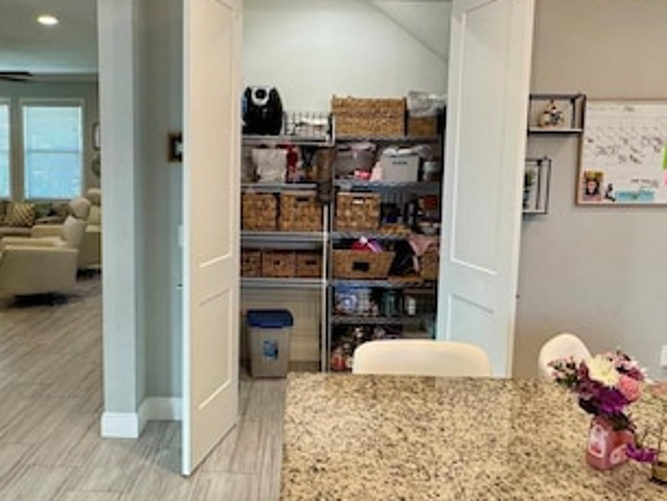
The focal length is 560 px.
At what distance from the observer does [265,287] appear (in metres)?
4.14

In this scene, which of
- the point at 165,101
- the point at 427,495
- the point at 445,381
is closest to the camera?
the point at 427,495

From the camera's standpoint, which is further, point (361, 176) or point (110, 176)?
point (361, 176)

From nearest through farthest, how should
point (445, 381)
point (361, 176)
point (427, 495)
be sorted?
point (427, 495), point (445, 381), point (361, 176)

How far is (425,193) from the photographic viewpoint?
3.96m

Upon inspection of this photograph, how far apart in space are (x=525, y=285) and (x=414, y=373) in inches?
56.4

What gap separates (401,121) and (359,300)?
50.0 inches

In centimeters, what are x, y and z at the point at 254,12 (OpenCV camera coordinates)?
(-60, -177, 402)

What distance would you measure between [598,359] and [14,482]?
2540 millimetres

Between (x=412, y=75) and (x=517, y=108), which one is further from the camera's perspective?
(x=412, y=75)

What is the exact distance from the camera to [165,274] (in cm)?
313

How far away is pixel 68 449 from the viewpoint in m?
2.85

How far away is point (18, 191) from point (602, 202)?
7.96 m

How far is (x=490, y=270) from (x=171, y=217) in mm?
1690

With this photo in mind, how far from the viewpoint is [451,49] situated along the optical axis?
9.71ft

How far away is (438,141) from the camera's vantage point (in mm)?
3786

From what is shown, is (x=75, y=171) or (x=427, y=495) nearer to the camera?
(x=427, y=495)

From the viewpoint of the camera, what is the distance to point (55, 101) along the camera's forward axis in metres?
8.00

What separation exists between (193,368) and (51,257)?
3.46m

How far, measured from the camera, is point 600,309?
3129mm

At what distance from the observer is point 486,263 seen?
2.74 metres

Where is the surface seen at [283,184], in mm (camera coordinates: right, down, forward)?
(-372, -470, 3904)

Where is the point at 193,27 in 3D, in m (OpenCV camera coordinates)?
(-0.62, -0.97, 2.34)
